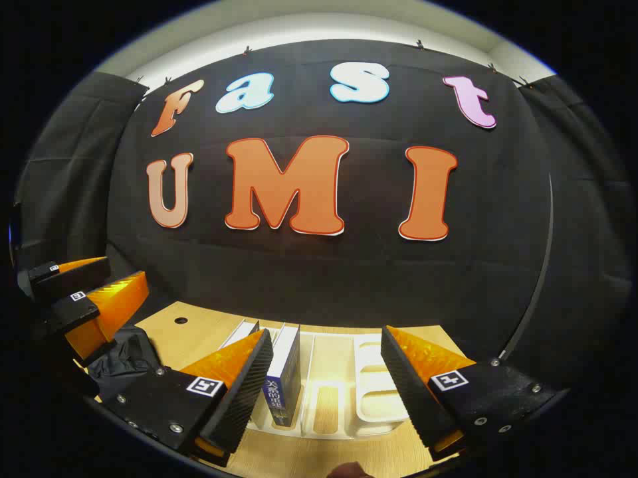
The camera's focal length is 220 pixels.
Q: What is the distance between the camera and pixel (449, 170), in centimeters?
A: That's 48.0 cm.
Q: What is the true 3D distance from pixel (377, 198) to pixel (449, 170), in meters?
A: Close to 0.235 m.
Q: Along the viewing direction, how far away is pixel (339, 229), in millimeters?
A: It's roughly 554 mm from the lens.
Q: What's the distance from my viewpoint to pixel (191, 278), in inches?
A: 27.0 in or so.
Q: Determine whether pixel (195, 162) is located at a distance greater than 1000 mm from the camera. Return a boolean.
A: false
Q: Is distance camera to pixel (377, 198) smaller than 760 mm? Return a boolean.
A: true
